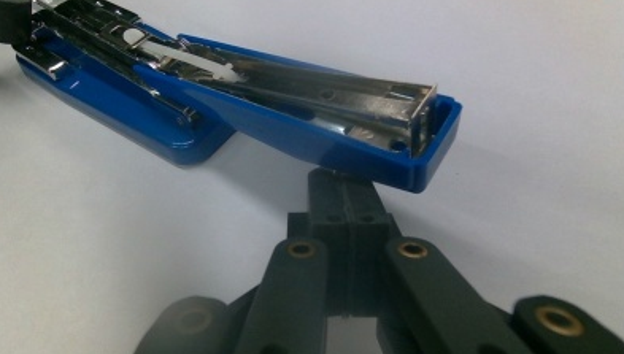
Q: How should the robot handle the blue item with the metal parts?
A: Grip its plastic casing gently
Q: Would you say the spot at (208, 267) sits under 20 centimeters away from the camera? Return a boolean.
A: True
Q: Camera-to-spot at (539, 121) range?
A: 14.4 centimeters
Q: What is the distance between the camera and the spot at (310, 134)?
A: 8.1 centimeters
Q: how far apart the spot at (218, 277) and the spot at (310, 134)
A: 6.2 centimeters
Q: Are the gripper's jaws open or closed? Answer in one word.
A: Closed
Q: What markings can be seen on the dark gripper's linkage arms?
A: Brass-coloured rings around holes
